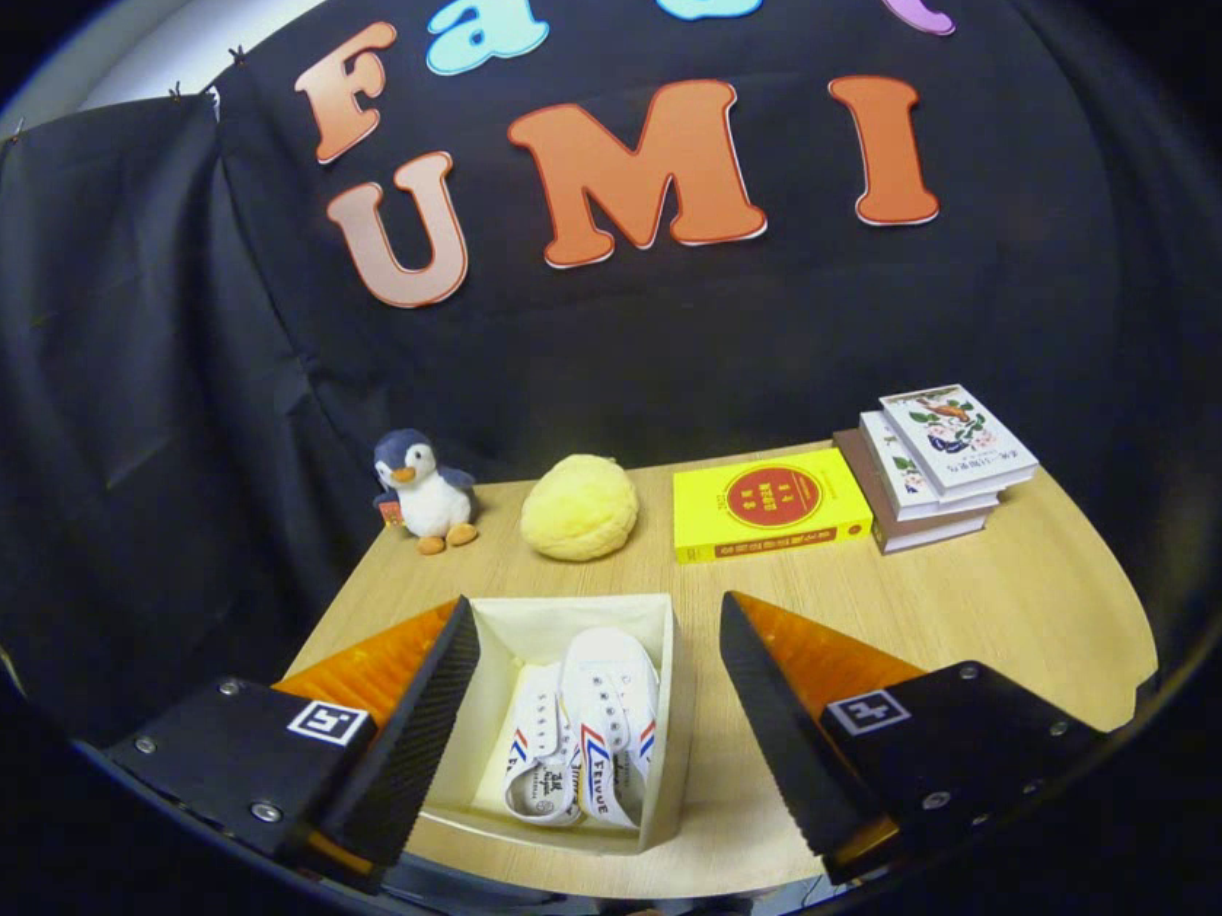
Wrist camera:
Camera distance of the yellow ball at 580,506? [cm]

I'd estimate 60.0cm.

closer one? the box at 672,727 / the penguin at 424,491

Pretty sure it's the box.

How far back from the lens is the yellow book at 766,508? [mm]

Roughly 577mm from the viewpoint.

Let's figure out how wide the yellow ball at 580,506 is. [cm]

I'd put it at 15.3cm.

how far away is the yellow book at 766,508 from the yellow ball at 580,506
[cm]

It's about 24.1cm.

